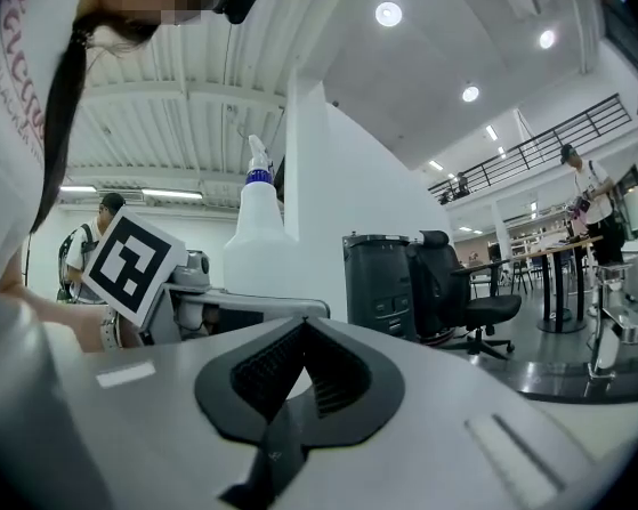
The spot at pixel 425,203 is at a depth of two hundred ninety-three centimetres.
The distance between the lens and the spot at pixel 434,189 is five hundred fifty-seven centimetres.
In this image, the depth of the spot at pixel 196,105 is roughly one hundred twenty-one centimetres.
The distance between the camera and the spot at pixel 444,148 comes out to four hundred eighty-nine centimetres.
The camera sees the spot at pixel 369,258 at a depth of one hundred eleven centimetres.
